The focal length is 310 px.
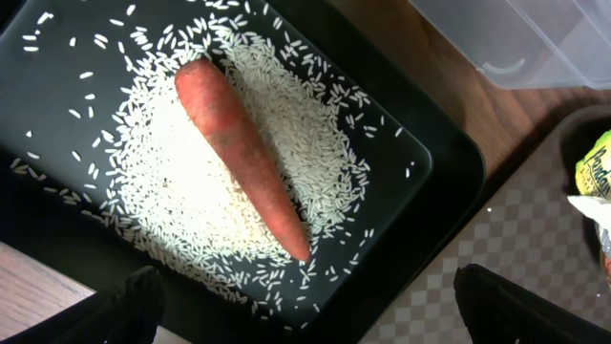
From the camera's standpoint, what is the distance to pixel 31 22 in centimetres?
16.1

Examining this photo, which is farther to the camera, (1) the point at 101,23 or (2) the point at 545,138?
(2) the point at 545,138

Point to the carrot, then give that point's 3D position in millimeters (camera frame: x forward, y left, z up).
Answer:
(242, 157), at (167, 35, 8)

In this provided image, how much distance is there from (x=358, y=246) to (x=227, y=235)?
9.0cm

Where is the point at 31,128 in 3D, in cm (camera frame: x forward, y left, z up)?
(17.0, 15.3, 2.5)

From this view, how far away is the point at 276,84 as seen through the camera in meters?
0.188

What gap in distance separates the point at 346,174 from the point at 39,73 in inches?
7.23

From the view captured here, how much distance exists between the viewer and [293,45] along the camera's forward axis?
0.612ft

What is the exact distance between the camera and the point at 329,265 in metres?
0.218

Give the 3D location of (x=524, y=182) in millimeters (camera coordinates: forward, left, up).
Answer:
(234, -165, -7)

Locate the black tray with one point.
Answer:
(441,182)

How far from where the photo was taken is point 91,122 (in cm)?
17.5

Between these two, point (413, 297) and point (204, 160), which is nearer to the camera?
point (204, 160)

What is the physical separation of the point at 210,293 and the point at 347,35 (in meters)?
0.180

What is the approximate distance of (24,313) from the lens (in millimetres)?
192

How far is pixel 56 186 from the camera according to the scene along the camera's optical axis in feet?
0.584

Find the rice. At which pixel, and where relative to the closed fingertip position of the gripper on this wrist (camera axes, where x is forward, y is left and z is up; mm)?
[177,191], offset (94, 79, 22)

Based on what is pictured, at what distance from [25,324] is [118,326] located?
0.177m

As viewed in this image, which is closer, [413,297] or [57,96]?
[57,96]

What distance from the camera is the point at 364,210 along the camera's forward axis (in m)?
0.215
